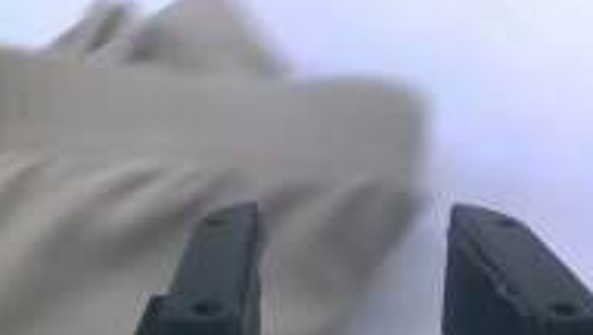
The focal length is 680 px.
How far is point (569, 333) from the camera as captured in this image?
0.069m

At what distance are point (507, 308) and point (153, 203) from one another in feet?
0.417

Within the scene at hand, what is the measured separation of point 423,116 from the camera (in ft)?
0.683

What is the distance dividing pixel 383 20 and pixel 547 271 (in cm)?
17.3

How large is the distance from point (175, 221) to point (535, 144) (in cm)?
10.8

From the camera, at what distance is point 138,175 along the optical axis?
189 mm

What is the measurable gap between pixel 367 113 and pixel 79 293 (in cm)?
9.6

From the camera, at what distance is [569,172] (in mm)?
194

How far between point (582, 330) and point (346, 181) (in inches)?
4.58

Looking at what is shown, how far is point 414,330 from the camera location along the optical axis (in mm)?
165

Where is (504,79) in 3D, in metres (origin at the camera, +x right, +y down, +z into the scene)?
(0.067, -0.028, 0.219)

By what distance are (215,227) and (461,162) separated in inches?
4.67

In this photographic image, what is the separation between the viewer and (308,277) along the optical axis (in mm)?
168

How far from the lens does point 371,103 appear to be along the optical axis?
20.3cm

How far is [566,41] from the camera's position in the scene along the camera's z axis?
0.752 feet

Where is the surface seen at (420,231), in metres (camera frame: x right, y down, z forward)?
(0.034, 0.018, 0.184)

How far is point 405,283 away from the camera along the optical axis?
0.570 ft

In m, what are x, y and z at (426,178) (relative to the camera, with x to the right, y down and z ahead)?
(0.038, 0.003, 0.195)
